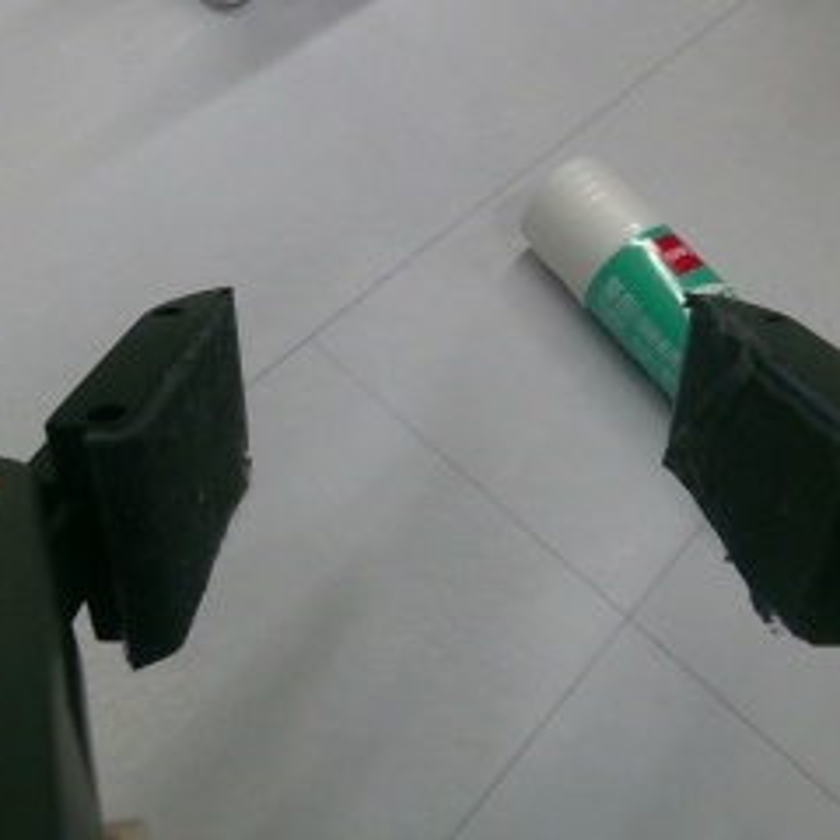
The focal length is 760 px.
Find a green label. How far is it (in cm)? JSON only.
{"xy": [652, 271], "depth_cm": 16.1}
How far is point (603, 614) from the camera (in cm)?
15.0
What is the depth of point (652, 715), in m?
0.141
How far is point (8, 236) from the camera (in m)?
0.187
